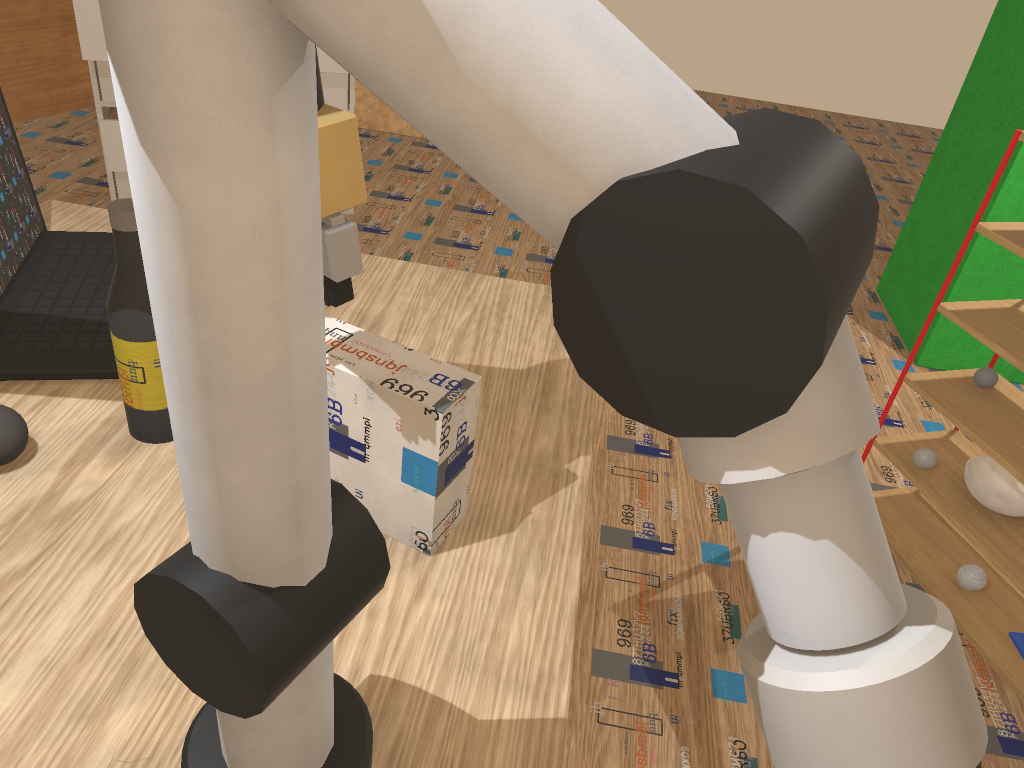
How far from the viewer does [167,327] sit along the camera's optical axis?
1.013 feet

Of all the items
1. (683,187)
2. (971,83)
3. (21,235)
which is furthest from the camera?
(971,83)

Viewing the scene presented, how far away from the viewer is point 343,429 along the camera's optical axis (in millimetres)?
670

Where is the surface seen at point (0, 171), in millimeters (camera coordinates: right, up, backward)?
(-605, 251, -946)

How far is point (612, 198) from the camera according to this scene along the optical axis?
24.1 cm

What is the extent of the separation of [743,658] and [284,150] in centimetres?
24.8

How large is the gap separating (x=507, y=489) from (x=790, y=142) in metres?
0.555

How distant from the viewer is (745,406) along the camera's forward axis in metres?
0.250

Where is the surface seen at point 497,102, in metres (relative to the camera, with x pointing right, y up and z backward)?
(-0.004, 0.083, -0.236)

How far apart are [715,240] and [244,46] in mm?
159

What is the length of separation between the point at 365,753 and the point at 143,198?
376 mm

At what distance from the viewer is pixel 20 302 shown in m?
0.923

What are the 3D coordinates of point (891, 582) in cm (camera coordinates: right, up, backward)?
(13.1, -6.9, -27.7)

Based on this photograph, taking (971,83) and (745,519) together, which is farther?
(971,83)

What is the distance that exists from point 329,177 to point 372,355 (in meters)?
0.207

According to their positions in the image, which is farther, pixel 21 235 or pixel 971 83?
pixel 971 83

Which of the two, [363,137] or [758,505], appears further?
[363,137]

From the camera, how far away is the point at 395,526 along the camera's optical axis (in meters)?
0.698

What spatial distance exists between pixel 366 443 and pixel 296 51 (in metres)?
0.431

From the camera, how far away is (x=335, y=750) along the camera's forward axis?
50.5 centimetres

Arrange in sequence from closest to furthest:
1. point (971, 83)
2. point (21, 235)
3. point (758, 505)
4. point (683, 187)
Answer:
point (683, 187), point (758, 505), point (21, 235), point (971, 83)

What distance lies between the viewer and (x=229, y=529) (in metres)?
0.359

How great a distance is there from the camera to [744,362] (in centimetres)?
24.4
